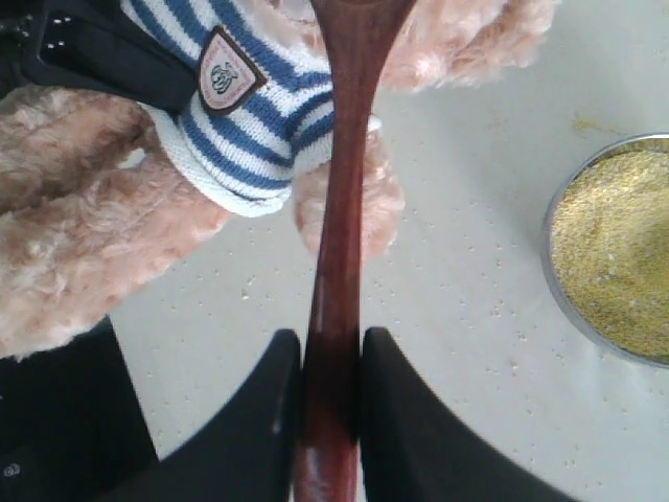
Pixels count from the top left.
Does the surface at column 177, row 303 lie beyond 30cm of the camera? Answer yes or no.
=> Yes.
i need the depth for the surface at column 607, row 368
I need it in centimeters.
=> 34.9cm.
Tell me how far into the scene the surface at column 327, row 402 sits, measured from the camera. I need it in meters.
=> 0.099m.
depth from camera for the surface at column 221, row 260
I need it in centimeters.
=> 39.7cm.
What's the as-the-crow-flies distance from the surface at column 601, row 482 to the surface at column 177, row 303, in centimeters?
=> 31.6cm.
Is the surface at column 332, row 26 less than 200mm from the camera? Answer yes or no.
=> Yes.
